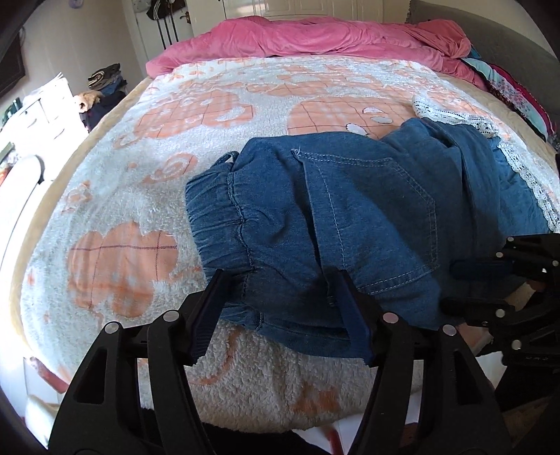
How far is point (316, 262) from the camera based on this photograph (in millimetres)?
115

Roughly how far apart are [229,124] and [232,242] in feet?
0.708

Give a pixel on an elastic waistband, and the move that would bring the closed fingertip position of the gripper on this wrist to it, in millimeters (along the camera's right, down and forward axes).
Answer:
[216, 217], offset (-36, -38, -11)

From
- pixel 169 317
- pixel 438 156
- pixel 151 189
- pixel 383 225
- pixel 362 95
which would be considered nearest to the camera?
pixel 169 317

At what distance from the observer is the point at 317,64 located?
478 mm

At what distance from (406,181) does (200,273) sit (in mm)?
171

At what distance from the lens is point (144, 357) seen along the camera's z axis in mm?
60

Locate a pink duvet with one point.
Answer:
[315,39]

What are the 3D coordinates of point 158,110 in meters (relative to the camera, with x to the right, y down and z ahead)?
(-0.253, -0.234, 0.351)

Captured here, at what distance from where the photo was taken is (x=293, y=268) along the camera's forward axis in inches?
4.40

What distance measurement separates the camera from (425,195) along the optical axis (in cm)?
14.5

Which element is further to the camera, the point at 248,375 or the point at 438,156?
the point at 438,156

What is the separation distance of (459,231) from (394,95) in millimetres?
341

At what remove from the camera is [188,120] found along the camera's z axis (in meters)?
0.293

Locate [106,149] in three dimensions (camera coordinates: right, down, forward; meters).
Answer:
(-0.307, -0.132, 0.273)

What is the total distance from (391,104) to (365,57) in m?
0.508

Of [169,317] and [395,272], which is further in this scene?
[395,272]

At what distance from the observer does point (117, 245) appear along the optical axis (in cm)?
15.7

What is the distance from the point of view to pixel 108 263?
0.147 metres
